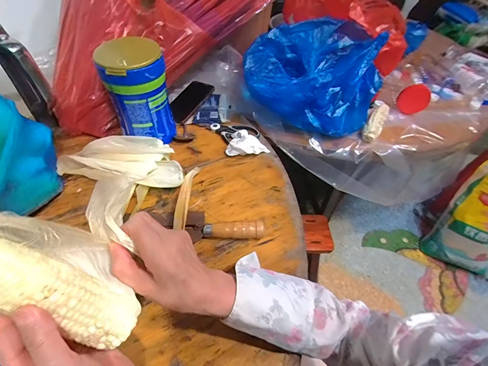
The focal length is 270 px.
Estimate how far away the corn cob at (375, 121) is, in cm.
73.2
